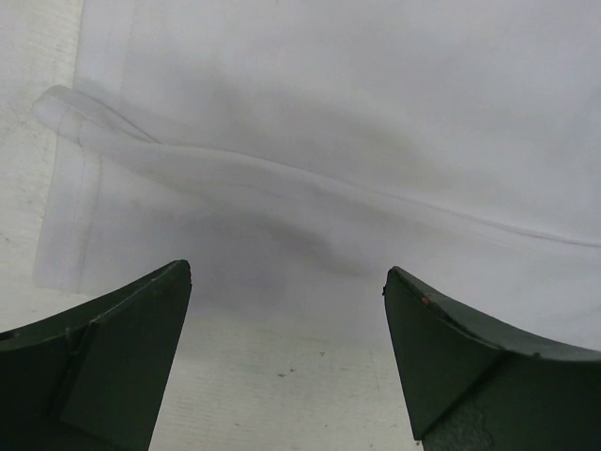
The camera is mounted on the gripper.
As far as I can tell, the spot at column 217, row 85 is 0.161 meters from the camera.
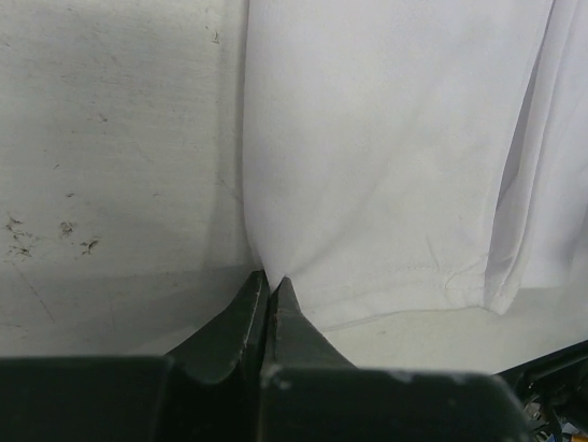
As far as I can tell, the spot at column 3, row 229 is 0.101 meters from the camera.
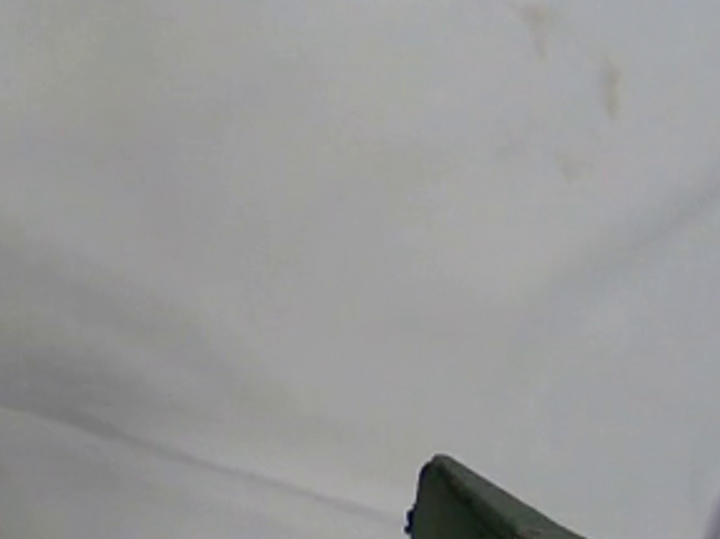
As far as I can tell, the spot at column 302, row 347 is 0.255 meters from the camera.
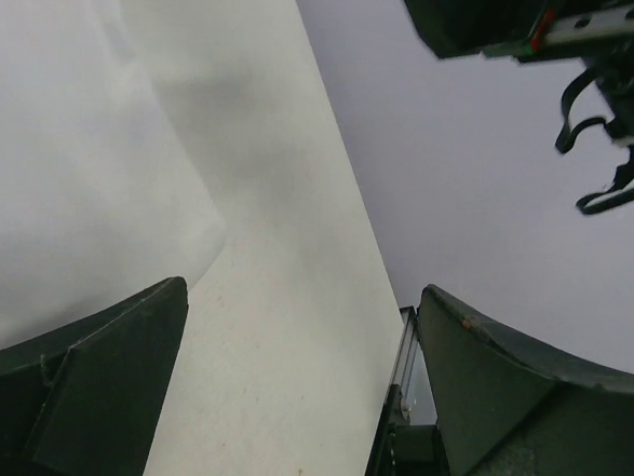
As far as I can tell, the spot at column 218, row 348 is 0.298 meters from the camera.
